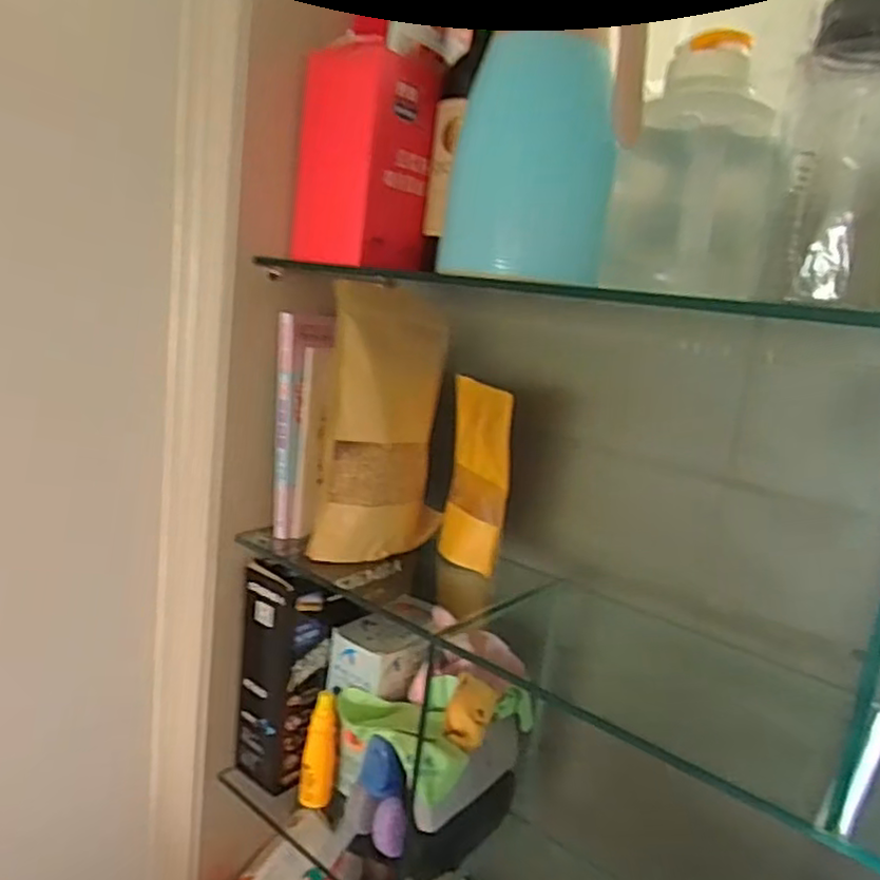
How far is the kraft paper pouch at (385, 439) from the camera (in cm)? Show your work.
Edges: (399, 289), (370, 563)
True span ≈ 28.4 cm
Span in the image = √((399 - 370)² + (563 - 289)²) = 276 px
Focal length ≈ 700 px
Distance from the camera = focal length × true span / span in the image = 700 × 28.4 / 276 = 72.0 cm
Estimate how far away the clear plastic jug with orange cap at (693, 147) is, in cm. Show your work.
Edges: (725, 28), (681, 295)
True span ≈ 21.4 cm
Span in the image = √((725 - 681)² + (295 - 28)²) = 271 px
Distance from the camera = focal length × true span / span in the image = 700 × 21.4 / 271 = 55.3 cm
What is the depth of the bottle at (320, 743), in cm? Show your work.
Edges: (326, 690), (313, 810)
True span ≈ 12.8 cm
Span in the image = √((326 - 313)² + (810 - 690)²) = 121 px
Distance from the camera = focal length × true span / span in the image = 700 × 12.8 / 121 = 74.0 cm
